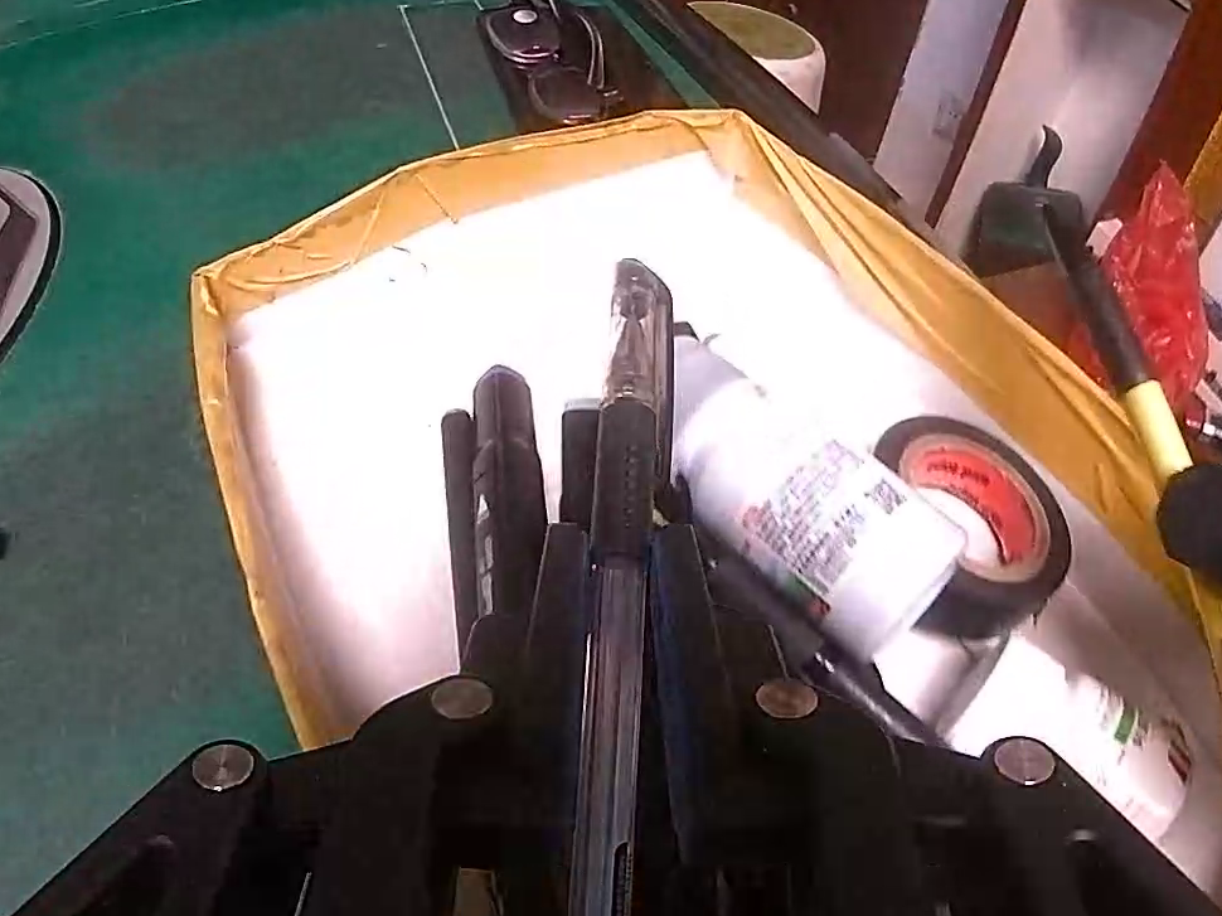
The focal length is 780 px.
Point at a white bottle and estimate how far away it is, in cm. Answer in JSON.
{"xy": [843, 536], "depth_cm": 13.5}
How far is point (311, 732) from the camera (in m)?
0.111
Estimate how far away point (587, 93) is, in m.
0.311
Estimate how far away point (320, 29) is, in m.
0.381
